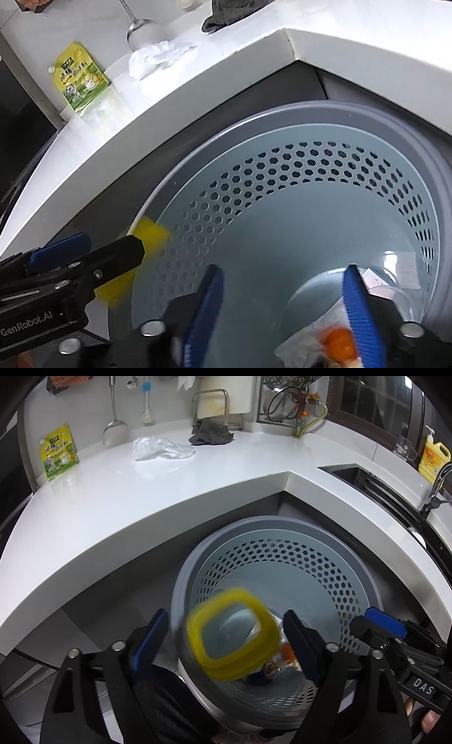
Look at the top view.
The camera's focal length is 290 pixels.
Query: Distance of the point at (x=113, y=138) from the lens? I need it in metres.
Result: roughly 0.260 m
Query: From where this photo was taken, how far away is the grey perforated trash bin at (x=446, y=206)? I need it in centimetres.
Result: roughly 11.3 cm
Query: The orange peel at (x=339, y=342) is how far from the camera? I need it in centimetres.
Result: roughly 26.8 cm
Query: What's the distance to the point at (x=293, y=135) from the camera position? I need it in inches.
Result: roughly 10.3 in
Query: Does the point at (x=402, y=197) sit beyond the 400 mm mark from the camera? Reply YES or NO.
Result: NO
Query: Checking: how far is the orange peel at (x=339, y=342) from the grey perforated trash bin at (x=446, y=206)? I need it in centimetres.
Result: roughly 22.7 cm
